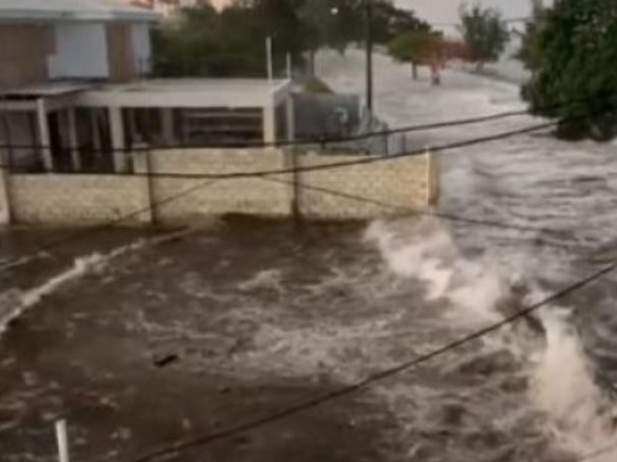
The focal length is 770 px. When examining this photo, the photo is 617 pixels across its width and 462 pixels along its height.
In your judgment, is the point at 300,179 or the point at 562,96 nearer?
the point at 300,179

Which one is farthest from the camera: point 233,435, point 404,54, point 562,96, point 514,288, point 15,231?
point 404,54

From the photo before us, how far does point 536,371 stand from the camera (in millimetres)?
12766

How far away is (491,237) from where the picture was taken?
827 inches

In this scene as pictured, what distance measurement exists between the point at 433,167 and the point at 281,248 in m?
5.15

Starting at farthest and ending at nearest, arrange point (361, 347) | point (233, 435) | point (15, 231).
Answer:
point (15, 231), point (361, 347), point (233, 435)

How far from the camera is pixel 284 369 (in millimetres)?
13278

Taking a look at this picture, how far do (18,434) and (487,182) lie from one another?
2097cm

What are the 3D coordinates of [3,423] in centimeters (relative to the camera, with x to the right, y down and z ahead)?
(-459, 292, 1186)

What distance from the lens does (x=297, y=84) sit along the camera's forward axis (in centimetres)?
4293

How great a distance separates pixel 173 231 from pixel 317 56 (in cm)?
5419

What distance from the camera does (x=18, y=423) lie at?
11856 mm

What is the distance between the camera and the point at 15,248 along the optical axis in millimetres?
20882

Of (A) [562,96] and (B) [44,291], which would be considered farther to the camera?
(A) [562,96]

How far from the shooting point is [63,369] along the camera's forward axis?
45.0 feet

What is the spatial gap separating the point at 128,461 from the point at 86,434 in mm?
1118

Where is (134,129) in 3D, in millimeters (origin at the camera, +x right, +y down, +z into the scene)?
(-6332, -3693, 28765)

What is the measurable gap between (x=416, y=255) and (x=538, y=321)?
15.5ft

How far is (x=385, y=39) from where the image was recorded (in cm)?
7607

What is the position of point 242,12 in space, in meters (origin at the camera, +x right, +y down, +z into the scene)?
(-3.78, -12.67, 45.57)

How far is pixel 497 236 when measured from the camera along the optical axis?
2125 centimetres

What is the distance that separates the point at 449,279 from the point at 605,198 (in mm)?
11328

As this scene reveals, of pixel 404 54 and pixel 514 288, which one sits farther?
pixel 404 54
